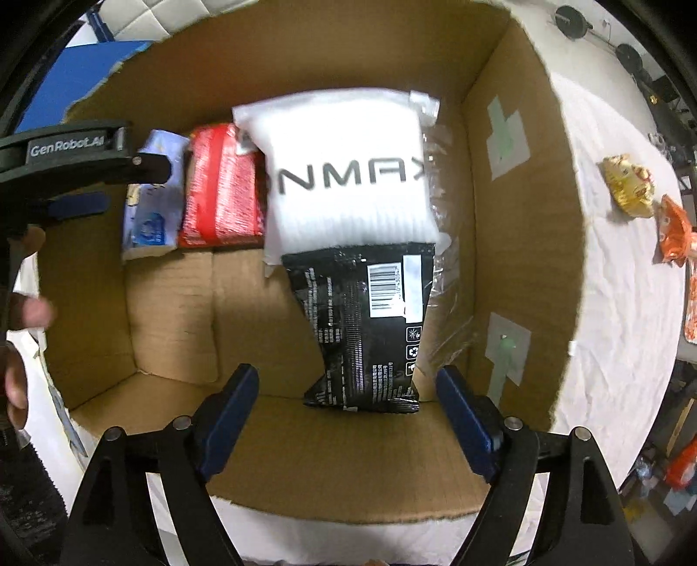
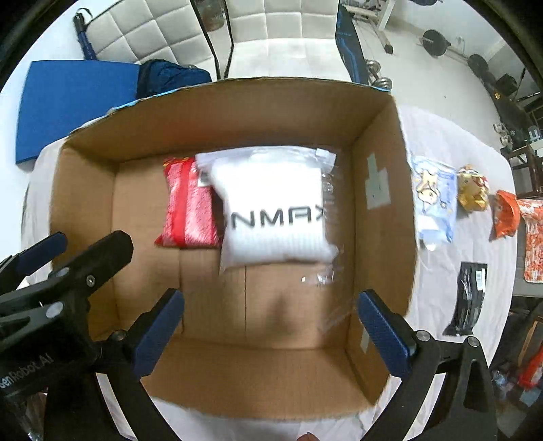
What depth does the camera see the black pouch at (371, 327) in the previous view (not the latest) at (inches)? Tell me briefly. Its depth is about 6 inches.
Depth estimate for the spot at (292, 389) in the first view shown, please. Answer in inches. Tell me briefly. It's 8 inches away.
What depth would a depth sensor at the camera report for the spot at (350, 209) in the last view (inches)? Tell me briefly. About 8 inches.
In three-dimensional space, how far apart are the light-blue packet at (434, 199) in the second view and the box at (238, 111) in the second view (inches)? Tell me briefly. Best guess: 10 inches.
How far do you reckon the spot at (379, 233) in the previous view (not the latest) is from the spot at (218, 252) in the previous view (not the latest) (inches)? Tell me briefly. roughly 5 inches
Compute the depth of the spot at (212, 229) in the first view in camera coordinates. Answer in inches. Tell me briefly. About 6 inches from the camera.
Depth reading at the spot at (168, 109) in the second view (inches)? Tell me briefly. Approximately 5 inches.
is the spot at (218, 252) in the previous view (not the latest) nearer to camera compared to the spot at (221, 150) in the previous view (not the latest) no
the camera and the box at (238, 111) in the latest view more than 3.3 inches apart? yes
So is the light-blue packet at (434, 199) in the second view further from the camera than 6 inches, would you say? yes
